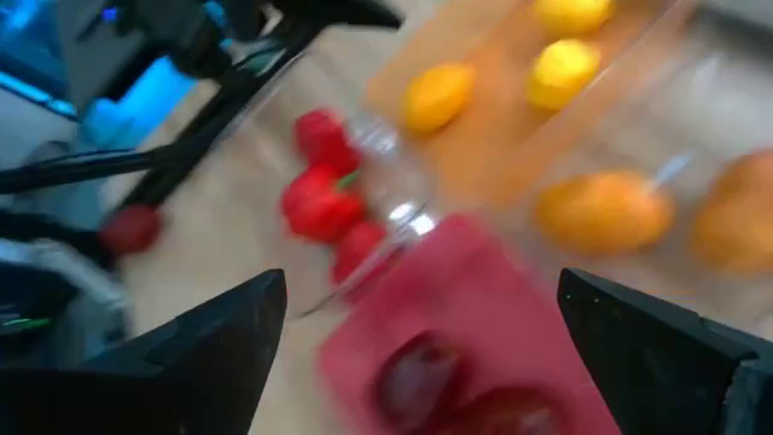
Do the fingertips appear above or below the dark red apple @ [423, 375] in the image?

Above.

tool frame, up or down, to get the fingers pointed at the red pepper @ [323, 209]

Down.

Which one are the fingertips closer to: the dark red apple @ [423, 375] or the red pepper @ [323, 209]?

The dark red apple.

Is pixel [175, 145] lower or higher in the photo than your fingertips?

Higher.

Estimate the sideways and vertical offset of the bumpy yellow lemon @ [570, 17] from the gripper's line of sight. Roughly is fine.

15 centimetres right / 10 centimetres up.

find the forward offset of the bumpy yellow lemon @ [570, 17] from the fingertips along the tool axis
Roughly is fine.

About 31 centimetres.

